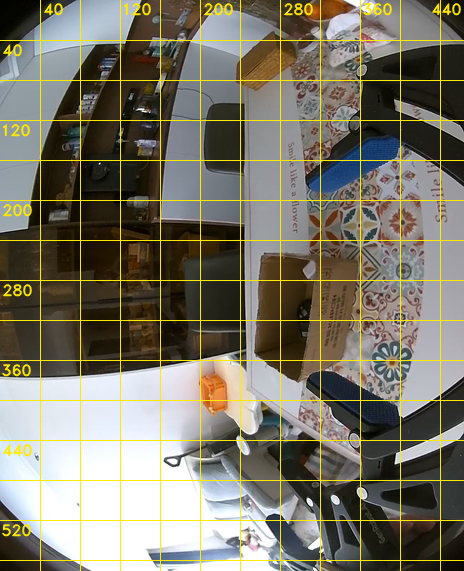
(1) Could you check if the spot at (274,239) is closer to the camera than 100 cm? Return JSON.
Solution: {"result": true}
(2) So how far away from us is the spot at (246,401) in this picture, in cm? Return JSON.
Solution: {"result_cm": 134.1}
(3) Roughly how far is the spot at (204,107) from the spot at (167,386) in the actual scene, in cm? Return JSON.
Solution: {"result_cm": 203.4}
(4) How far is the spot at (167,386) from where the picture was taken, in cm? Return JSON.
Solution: {"result_cm": 155.6}
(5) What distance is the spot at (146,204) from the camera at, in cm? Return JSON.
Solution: {"result_cm": 118.3}
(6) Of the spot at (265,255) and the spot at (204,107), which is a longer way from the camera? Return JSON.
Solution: {"result": "spot at (204,107)"}
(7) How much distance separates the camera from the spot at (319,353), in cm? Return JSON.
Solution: {"result_cm": 39.2}
